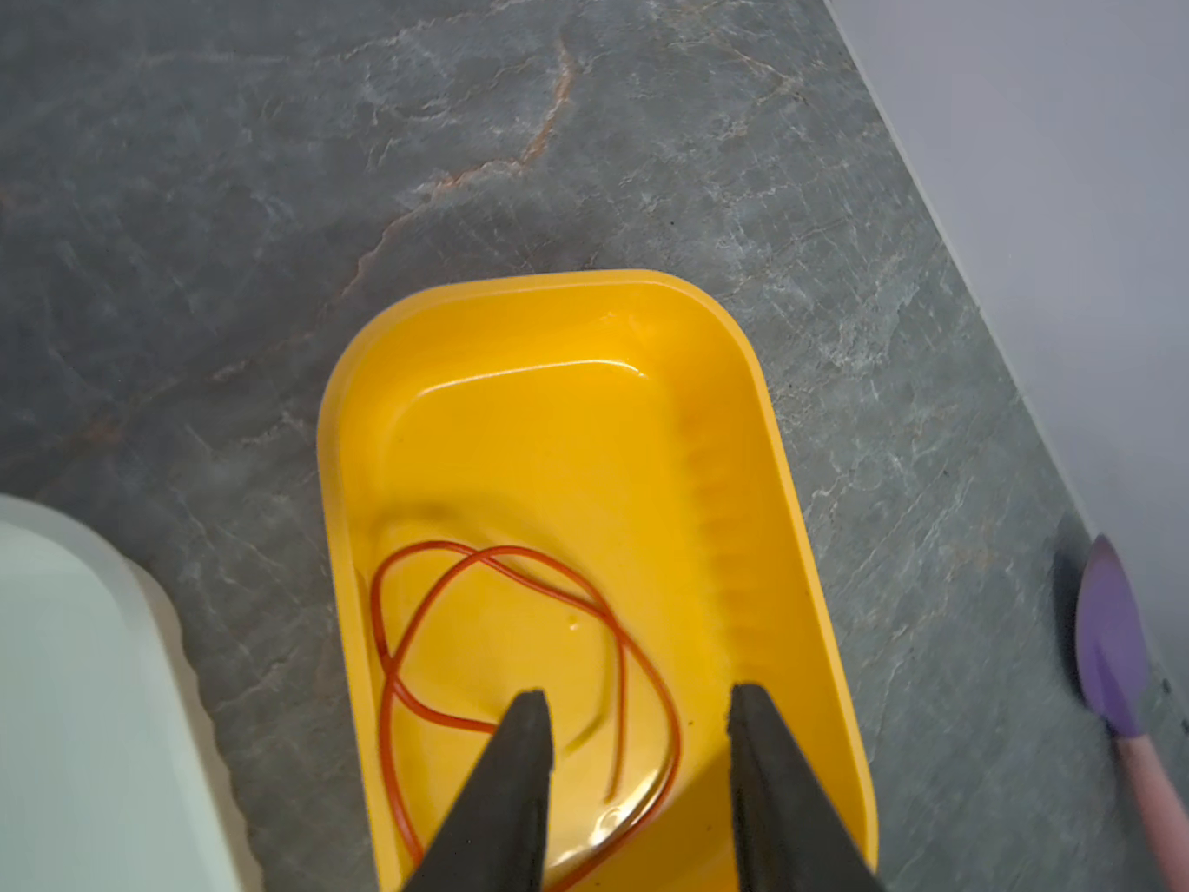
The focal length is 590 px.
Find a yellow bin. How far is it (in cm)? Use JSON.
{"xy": [795, 512], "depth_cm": 23.1}
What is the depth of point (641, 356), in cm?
27.6
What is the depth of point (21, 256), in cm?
21.0
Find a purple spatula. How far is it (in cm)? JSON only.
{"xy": [1112, 646], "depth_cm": 36.8}
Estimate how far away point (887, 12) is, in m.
0.449
